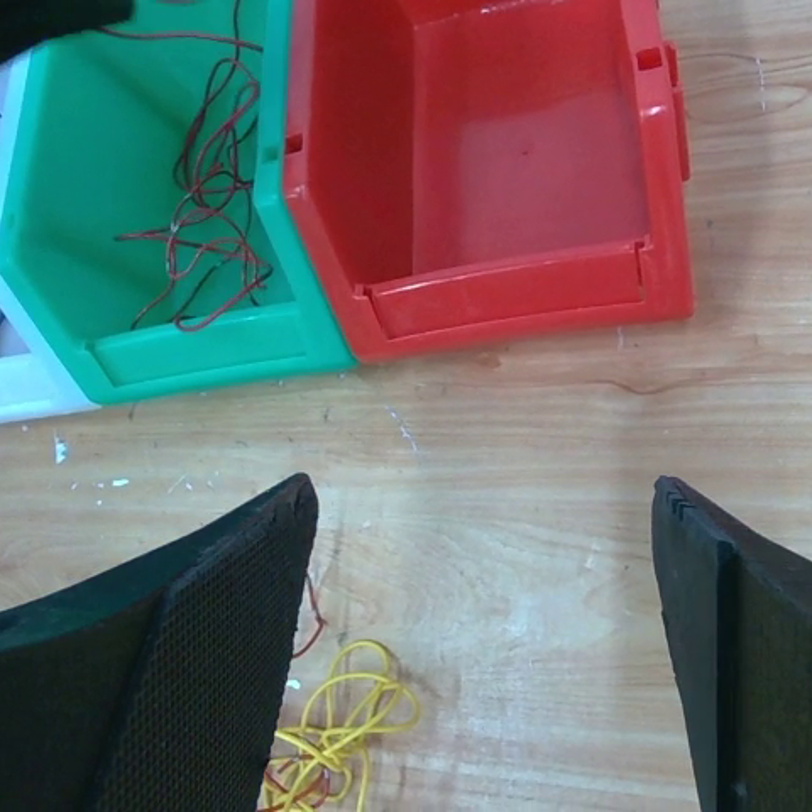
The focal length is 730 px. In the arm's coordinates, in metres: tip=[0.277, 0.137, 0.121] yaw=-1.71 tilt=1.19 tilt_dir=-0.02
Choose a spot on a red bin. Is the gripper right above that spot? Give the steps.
Red bin: pixel (488, 156)
Going straight down, the gripper lands at: (596, 551)
Gap right in the image ≈ -0.038 m
Gap up in the image ≈ 0.162 m
Image right, in the arm's axes = (cos(yaw), sin(yaw)) = (cos(-1.71), sin(-1.71)) = (-0.139, -0.990)
Image up, in the arm's axes = (-sin(yaw), cos(yaw)) = (0.990, -0.139)
Move = gap right * image right + gap up * image up = -0.038 * (-0.139, -0.990) + 0.162 * (0.990, -0.139) = (0.166, 0.015) m
New position = tip + move = (0.277, 0.137) + (0.166, 0.015) = (0.443, 0.152) m
Distance to move = sqrt(0.166^2 + 0.015^2) = 0.167 m
Lined up (within 0.02 m)? 0.167 >= 0.02, so no
